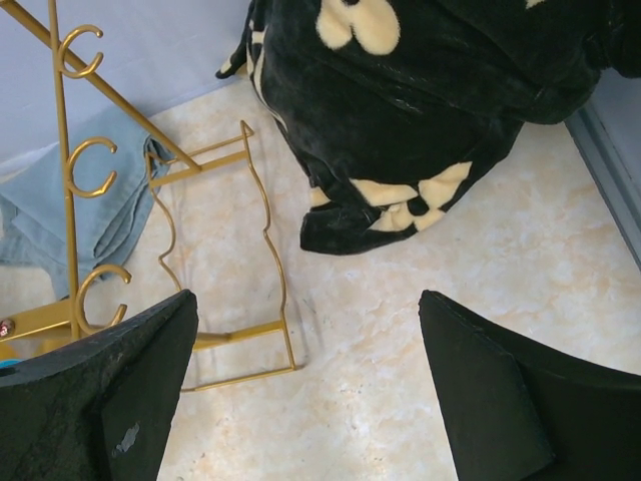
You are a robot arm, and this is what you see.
Point <221, 311> lies at roughly 20.8 inches from the camera.
For point <90, 42> versus point <54, 148>, closer to the camera is point <90, 42>.
Point <137, 128> and point <537, 455> are 23.7 inches apart.
The vector from point <54, 148> to point <90, 42> has a length of 8.4 inches.
The z-distance from the camera to point <250, 366> is 19.8 inches.
Measured from the camera, the farther of point <137, 128> and point <537, 455> is point <137, 128>.
